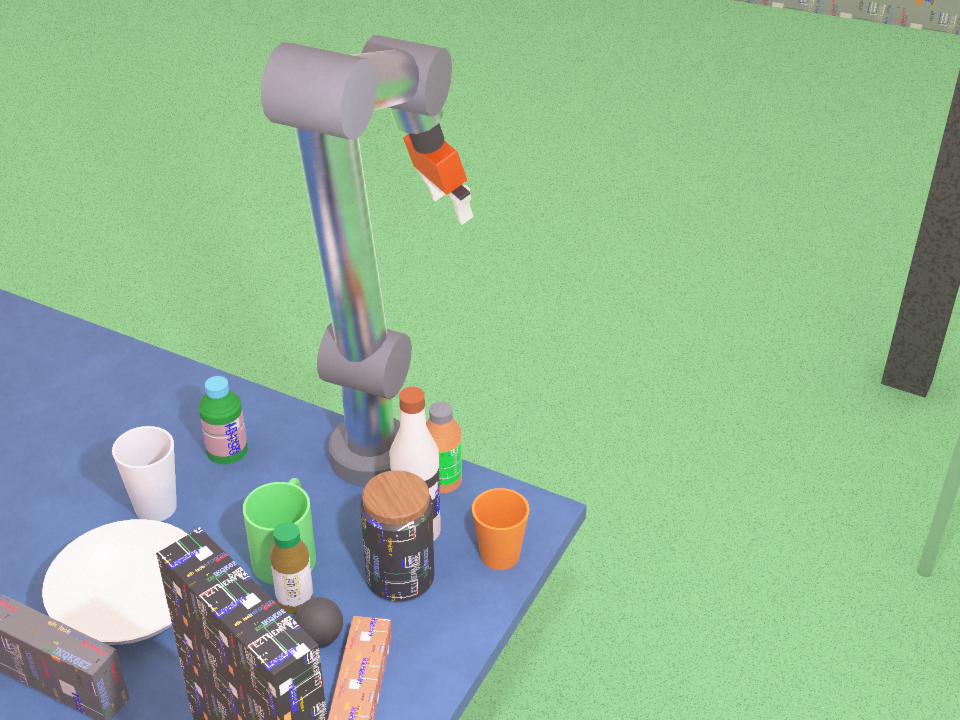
Of the spot at (x=634, y=70) and the spot at (x=150, y=481), the one farther from the camera is the spot at (x=634, y=70).
The distance between the lens and the bowl at (x=112, y=582) is 1.7m.
The estimated depth of the bottle at (x=222, y=422) from the camera is 1.8m.
